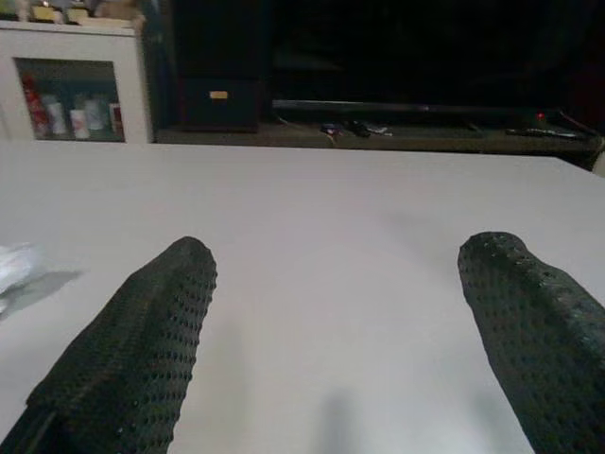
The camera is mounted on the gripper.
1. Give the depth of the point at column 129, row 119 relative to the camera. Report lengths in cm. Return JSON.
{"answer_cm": 103}
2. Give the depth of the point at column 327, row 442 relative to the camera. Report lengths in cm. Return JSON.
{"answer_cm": 19}
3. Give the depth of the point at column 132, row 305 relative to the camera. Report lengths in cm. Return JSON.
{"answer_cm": 7}
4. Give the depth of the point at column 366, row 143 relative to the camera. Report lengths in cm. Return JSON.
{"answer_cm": 115}
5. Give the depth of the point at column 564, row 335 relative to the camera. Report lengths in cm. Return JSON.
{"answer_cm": 6}
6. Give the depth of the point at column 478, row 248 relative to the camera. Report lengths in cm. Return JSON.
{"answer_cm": 9}
